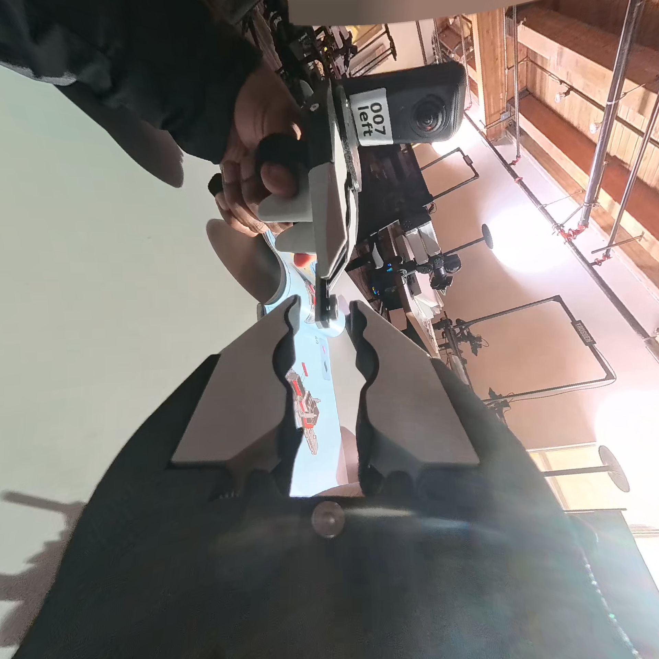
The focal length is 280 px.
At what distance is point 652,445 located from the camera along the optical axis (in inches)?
106.79

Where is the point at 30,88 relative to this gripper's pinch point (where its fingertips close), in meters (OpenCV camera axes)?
(-0.168, -0.121, 0.003)

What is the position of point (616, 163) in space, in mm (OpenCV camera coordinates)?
(3593, -2079, 3464)

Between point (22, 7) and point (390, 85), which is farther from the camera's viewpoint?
point (390, 85)

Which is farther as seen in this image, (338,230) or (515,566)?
(338,230)

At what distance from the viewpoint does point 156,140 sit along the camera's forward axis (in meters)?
0.229

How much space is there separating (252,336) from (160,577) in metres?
0.071

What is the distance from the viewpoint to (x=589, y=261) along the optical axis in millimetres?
3635

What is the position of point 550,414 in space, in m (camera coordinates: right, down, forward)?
(2.561, 0.989, 3.206)

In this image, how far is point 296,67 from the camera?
104.33 inches

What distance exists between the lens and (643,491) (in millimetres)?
2631

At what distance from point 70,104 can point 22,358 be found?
0.544 ft

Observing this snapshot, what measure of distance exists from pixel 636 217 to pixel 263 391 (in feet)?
15.539

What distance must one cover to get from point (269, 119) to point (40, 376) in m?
0.198

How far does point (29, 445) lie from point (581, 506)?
412.1 centimetres

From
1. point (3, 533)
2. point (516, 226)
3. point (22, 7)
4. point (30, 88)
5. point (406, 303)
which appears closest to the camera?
point (3, 533)

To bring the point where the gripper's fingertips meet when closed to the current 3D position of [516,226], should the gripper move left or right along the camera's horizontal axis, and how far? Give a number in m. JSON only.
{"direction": "right", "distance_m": 2.907}

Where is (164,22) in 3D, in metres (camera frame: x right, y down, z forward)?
(-0.098, -0.183, 0.165)

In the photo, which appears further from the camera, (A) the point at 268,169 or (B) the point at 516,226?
(B) the point at 516,226

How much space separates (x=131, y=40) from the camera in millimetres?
162

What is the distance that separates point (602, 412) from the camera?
9.794ft

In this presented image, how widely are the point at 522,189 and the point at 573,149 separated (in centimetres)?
76.4

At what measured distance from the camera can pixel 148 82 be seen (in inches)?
7.00

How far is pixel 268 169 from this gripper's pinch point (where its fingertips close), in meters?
0.091

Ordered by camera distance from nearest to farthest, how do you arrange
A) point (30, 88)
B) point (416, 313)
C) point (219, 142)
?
point (30, 88) < point (219, 142) < point (416, 313)

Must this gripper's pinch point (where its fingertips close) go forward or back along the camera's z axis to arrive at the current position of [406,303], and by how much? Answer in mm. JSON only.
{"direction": "forward", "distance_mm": 1095}

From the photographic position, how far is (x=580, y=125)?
3.823 m
